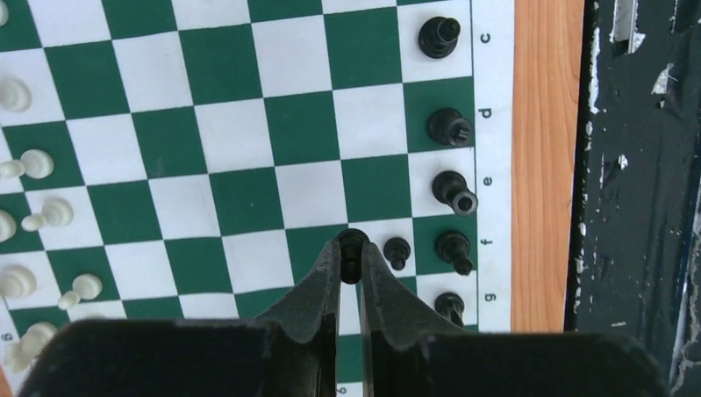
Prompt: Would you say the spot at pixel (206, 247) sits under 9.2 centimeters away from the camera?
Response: no

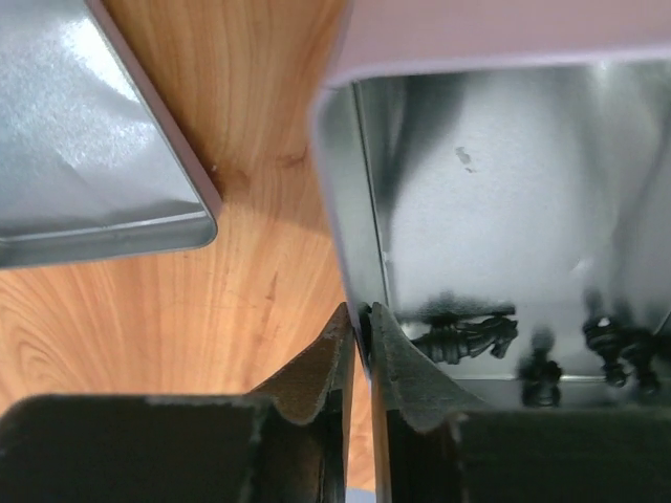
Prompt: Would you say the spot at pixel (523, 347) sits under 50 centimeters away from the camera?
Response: yes

